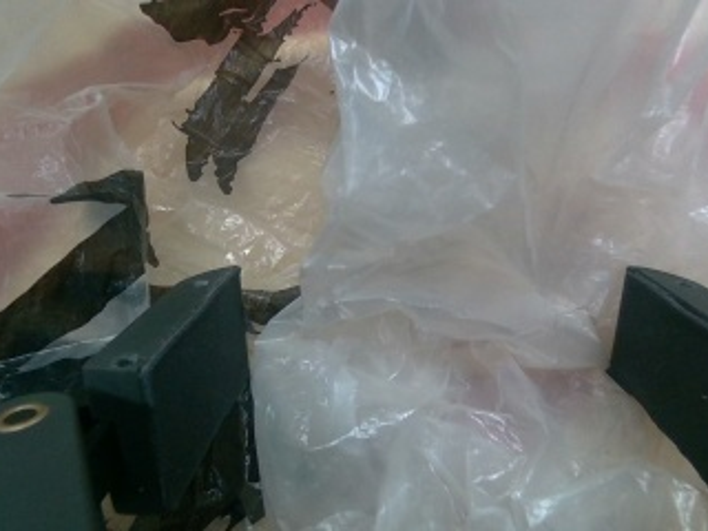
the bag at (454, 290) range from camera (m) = 0.096
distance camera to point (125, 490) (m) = 0.065
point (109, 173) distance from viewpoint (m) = 0.111
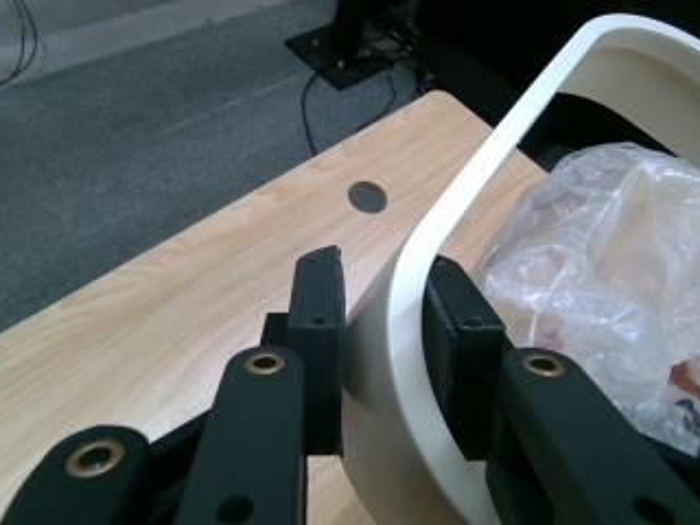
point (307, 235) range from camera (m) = 0.535
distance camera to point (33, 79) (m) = 1.420
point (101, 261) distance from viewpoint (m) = 1.166
